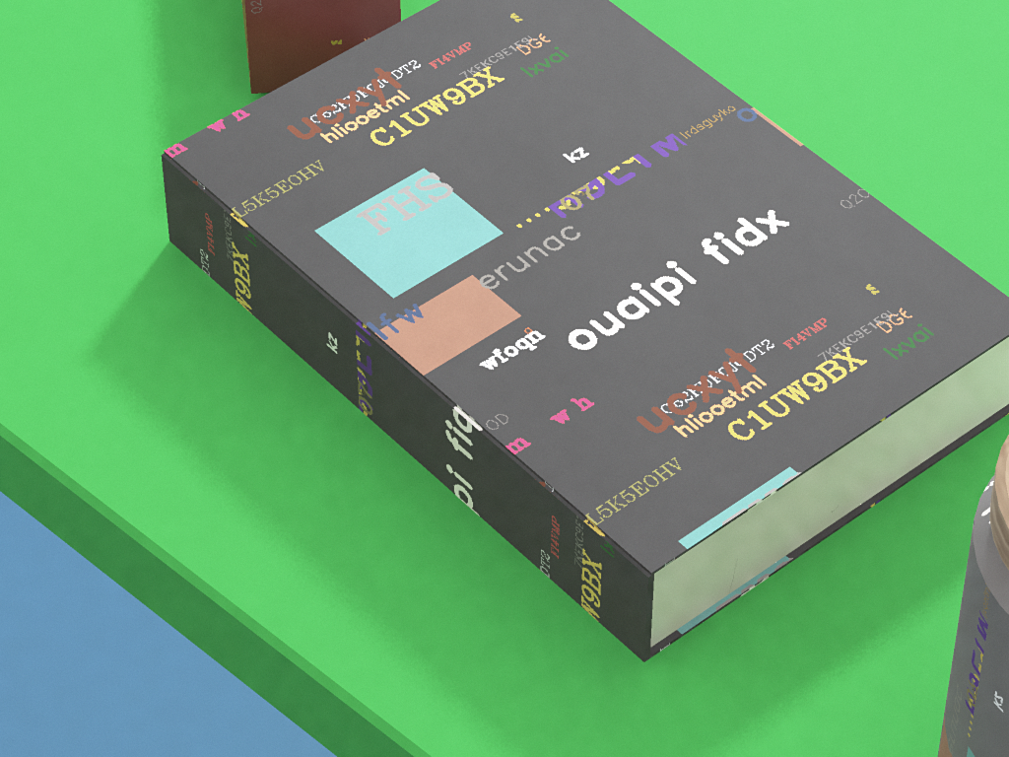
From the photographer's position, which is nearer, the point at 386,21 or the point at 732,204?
the point at 732,204

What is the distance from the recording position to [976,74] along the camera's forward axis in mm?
1028

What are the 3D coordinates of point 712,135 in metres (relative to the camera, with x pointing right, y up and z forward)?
(0.058, 0.068, 0.958)

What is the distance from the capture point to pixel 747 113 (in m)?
0.964

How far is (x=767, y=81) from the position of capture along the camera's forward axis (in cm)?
102.6

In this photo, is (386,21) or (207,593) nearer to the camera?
(207,593)

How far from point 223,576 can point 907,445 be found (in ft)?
0.604

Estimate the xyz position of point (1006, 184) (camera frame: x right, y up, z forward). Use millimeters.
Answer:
(146, 56, 995)

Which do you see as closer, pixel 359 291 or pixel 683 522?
pixel 683 522

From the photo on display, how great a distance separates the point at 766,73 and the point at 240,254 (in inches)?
7.20

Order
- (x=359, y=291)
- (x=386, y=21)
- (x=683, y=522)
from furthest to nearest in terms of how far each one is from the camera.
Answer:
(x=386, y=21), (x=359, y=291), (x=683, y=522)

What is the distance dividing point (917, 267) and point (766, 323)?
47mm

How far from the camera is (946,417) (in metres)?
0.912

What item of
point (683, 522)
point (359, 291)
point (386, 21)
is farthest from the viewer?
point (386, 21)

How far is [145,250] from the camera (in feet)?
3.200

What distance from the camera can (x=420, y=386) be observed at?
0.896 m

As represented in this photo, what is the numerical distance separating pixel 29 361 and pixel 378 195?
4.22 inches

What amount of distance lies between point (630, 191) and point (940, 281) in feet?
0.294

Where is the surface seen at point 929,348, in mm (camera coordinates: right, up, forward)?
(112, 8, 901)

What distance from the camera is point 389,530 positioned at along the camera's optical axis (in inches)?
35.53

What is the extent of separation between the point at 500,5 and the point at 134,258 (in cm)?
13.0

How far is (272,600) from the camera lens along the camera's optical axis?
0.886 meters

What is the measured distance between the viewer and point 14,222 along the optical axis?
98.3 centimetres
